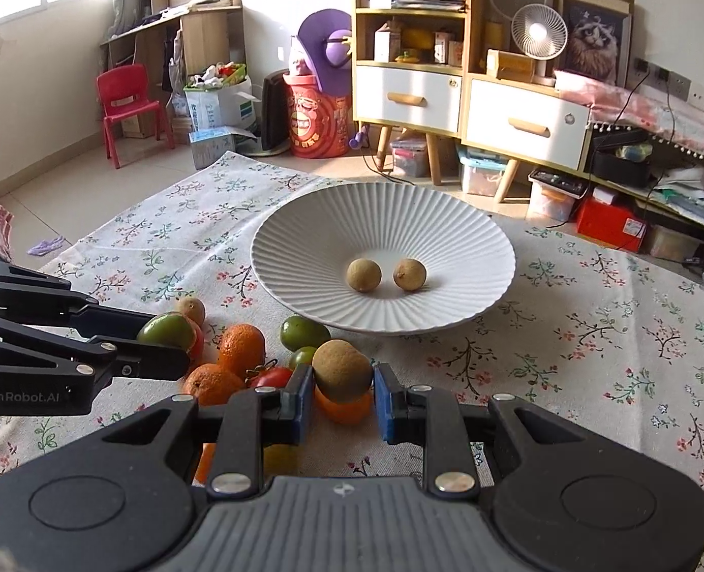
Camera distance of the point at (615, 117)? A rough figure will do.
Depth: 76 centimetres.
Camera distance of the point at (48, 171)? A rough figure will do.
Depth: 163 centimetres.
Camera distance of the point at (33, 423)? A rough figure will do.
Depth: 19 centimetres.
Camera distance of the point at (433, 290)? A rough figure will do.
Depth: 28 centimetres.
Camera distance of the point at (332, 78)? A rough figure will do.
Depth: 119 centimetres.
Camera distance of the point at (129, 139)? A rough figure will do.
Depth: 190 centimetres.
